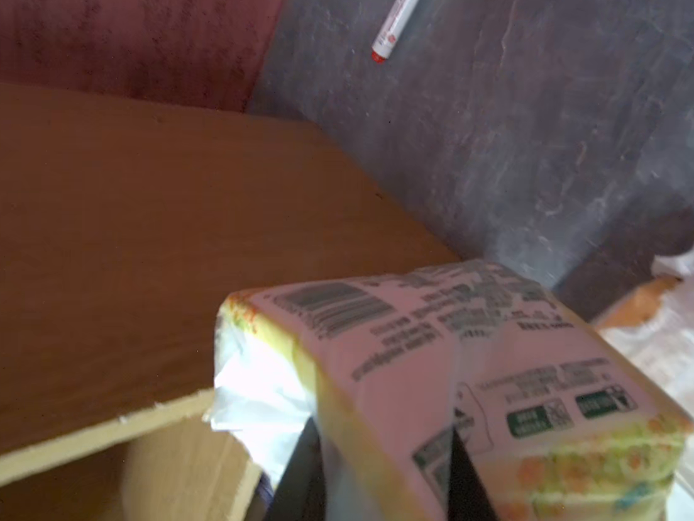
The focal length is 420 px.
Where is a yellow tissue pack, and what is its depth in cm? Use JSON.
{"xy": [435, 351], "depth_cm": 9.4}
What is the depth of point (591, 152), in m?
0.25
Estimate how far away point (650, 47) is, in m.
0.23
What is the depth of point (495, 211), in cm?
30.0
